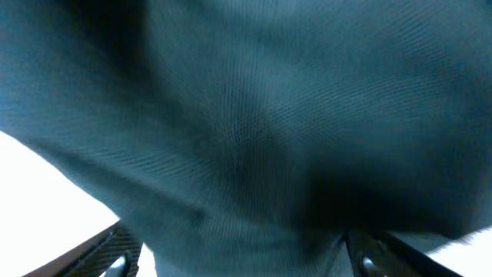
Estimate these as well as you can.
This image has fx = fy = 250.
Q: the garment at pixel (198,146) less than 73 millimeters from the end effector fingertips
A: yes
